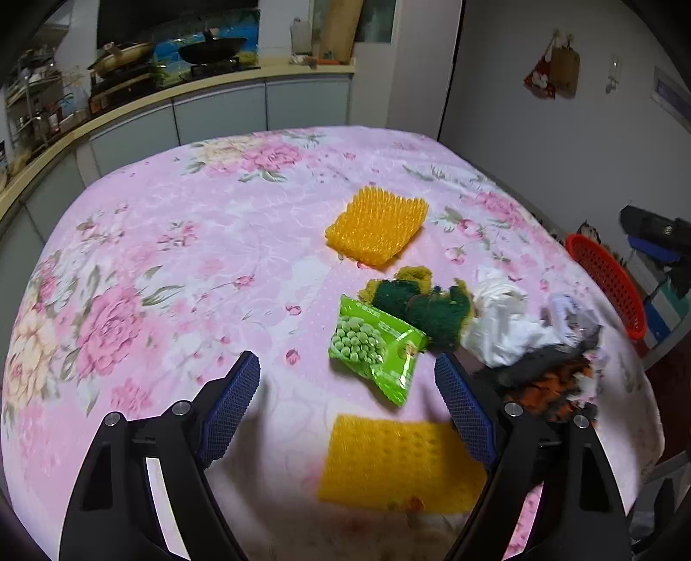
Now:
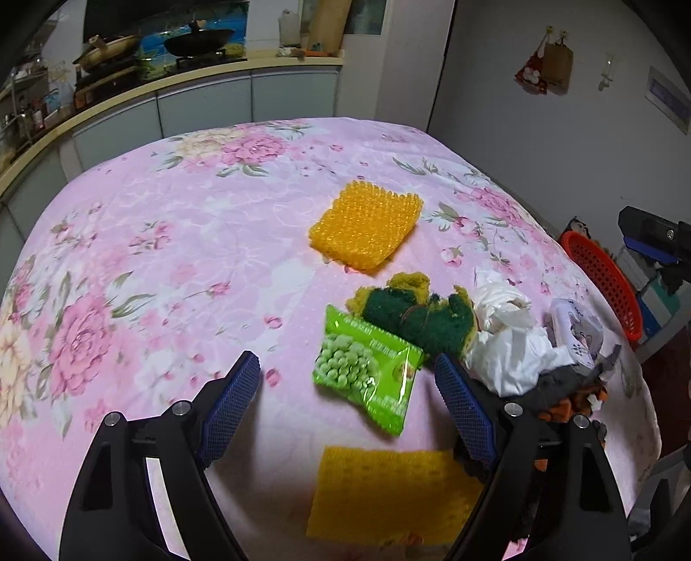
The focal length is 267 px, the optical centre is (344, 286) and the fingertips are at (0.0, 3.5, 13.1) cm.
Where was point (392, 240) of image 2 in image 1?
[400, 239]
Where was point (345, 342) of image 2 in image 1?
[356, 324]
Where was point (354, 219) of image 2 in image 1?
[366, 220]
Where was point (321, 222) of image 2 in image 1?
[336, 224]
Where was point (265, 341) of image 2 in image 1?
[286, 326]
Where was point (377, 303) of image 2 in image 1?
[385, 292]
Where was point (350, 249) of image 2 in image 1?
[362, 247]
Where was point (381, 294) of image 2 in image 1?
[389, 285]
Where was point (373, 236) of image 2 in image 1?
[383, 235]
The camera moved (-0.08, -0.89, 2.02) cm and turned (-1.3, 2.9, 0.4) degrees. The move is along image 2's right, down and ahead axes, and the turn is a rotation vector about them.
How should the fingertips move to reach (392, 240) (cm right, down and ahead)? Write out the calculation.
In image 1: (400, 239)
Lens distortion: small
Corrected for the turn = (400, 239) rotated by (1.3, -2.9, -0.4) degrees = (386, 233)
Disparity in y = 233 - 240 = -7 px, too small to triangulate
Depth by eye ≈ 17.8 cm
Right of the camera = (x - centre x) · depth / focal length = (392 - 344) · 17.8 / 267 = 3.2 cm
Down from the camera = (y - centre y) · depth / focal length = (240 - 286) · 17.8 / 267 = -3.1 cm
From the fingertips = (right, down, depth) - fingertips = (3.2, -3.1, 17.8) - (0.0, 3.5, 13.1) = (3.2, -6.6, 4.7) cm
Between the fingers? no
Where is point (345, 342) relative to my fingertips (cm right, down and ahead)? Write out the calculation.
In image 1: (356, 324)
Lens distortion: too large to triangulate
Depth by eye ≈ 11.6 cm
Right of the camera = (x - centre x) · depth / focal length = (345 - 344) · 11.6 / 267 = 0.0 cm
Down from the camera = (y - centre y) · depth / focal length = (342 - 286) · 11.6 / 267 = 2.4 cm
From the fingertips = (right, down, depth) - fingertips = (0.0, 2.4, 11.6) - (0.0, 3.5, 13.1) = (0.0, -1.1, -1.5) cm
Between the fingers? maybe
